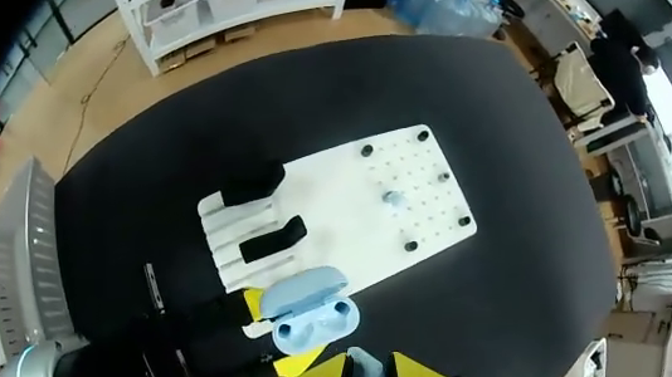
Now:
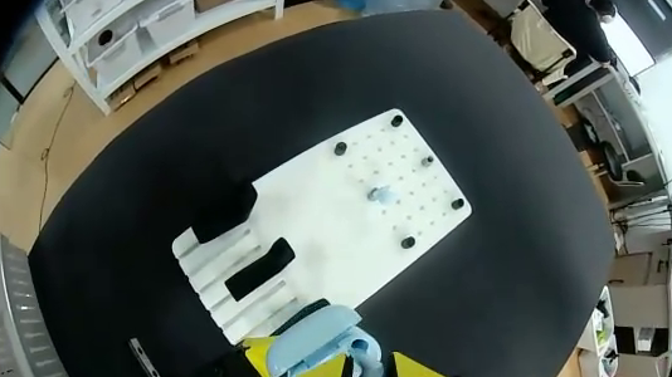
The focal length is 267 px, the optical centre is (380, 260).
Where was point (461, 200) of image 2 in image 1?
[468, 218]
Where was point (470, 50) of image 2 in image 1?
[506, 82]
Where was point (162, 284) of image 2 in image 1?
[181, 236]
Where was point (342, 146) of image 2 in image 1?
[369, 149]
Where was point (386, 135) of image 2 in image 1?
[411, 146]
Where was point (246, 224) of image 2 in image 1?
[269, 199]
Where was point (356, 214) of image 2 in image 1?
[369, 211]
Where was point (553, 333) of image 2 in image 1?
[537, 365]
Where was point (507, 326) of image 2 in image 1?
[492, 346]
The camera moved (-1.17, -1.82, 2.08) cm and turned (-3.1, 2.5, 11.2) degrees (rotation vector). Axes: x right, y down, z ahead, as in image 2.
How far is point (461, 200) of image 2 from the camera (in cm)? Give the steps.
Match in image 1: (468, 218)
Lens distortion: small
Corrected for the turn = (468, 218) rotated by (3.1, -2.5, -11.2) degrees = (445, 189)
Parallax in x = 445 − 461 = -16 px
Pixels from centre = 445 − 380 = 65 px
Depth = (focal length × move right − pixels from centre × move ahead) / parallax = (267 × (-1.17) − 65 × 2.08) / (-16) = (-312.39 − 135.2) / (-16) = -447.59 / (-16) = 28.0 cm
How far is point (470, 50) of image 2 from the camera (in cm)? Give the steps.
Match in image 1: (506, 82)
Lens distortion: too large to triangulate
Depth ≈ 35.3 cm
